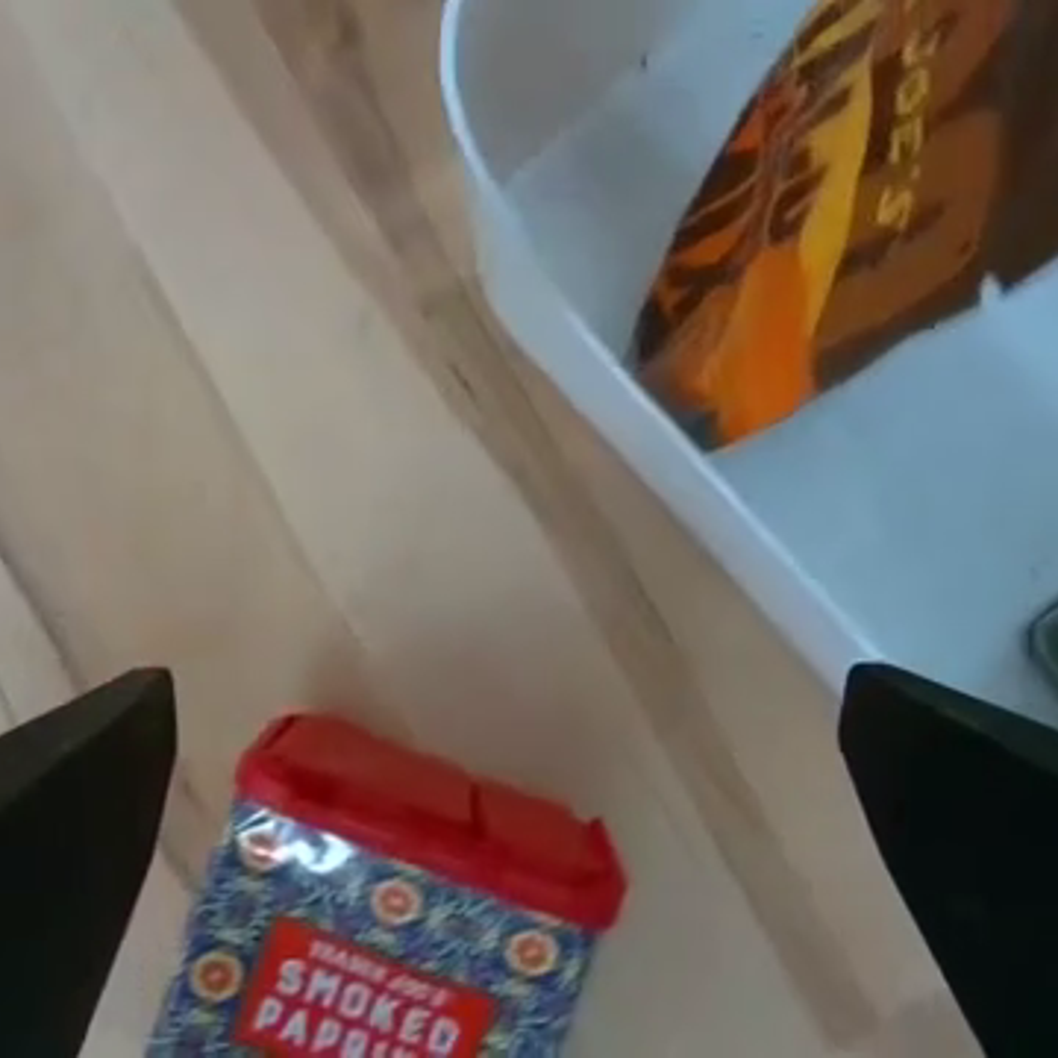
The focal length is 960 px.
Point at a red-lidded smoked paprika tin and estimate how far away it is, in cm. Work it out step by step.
Location: (412, 891)
Endpoints: (208, 875), (577, 995)
Size in the image = √((577 − 208)² + (995 − 875)²) = 388 px
Real size ≈ 6.1 cm
Distance from the camera = focal length × real size ÷ size in the image = 960 × 6.1 ÷ 388 = 15.1 cm
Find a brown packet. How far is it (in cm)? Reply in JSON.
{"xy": [909, 177], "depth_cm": 9.3}
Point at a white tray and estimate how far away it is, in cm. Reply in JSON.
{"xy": [909, 515], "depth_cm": 19.0}
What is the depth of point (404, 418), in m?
0.19
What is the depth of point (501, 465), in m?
0.19
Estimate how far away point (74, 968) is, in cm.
8.4
